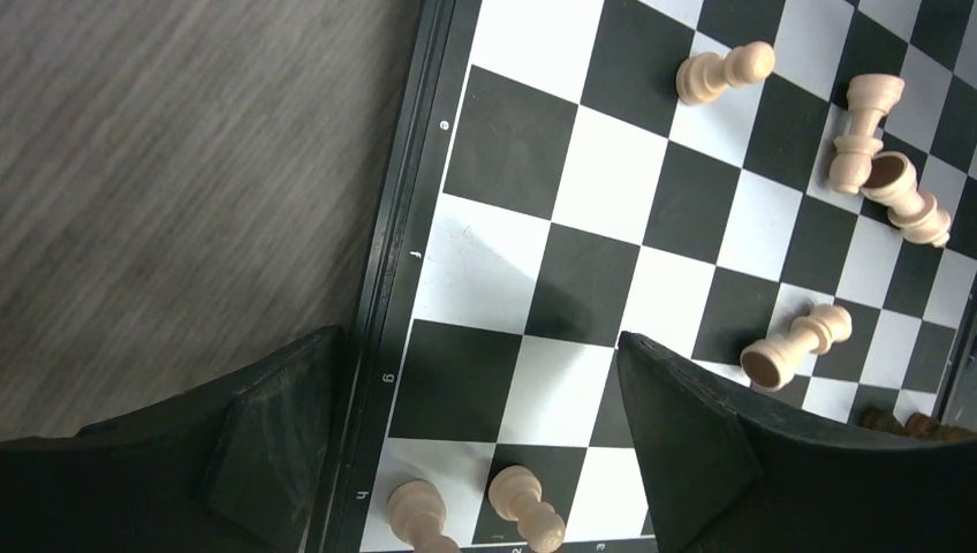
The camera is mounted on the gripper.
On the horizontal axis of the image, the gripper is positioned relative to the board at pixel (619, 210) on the left.
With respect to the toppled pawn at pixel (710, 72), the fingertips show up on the left side of the frame.
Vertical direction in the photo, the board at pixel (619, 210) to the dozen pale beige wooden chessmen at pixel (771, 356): down.
